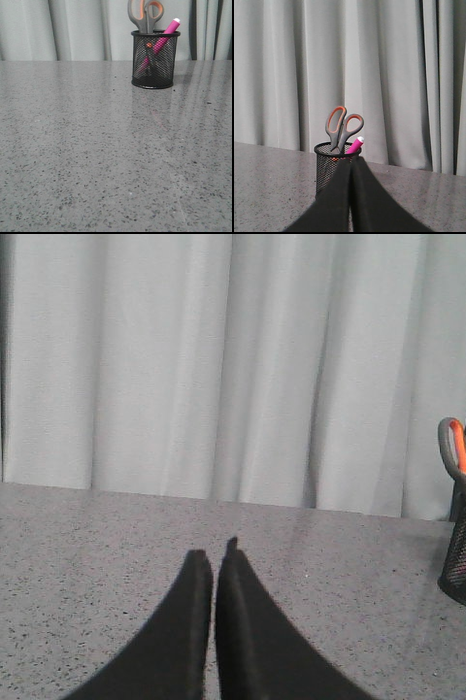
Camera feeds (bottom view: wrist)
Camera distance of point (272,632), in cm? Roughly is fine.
About 8 cm

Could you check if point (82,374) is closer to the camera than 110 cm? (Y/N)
Y

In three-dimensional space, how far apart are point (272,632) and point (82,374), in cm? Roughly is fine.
About 55 cm

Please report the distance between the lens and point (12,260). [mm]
About 520 mm

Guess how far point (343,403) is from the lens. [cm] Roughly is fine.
About 65 cm

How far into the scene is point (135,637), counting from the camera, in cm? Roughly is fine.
About 8 cm

